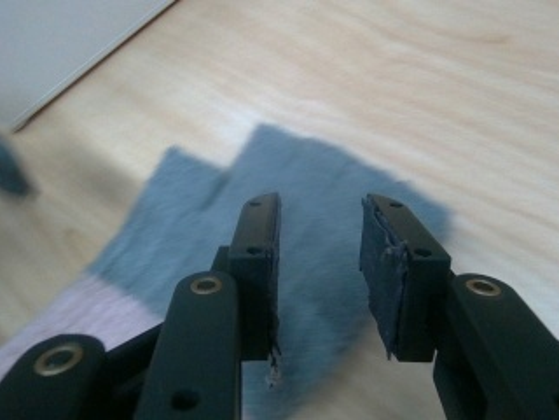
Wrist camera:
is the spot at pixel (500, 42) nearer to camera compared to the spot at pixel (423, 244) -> No.
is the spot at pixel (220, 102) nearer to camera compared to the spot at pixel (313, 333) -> No.
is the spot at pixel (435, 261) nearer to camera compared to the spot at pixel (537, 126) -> Yes.
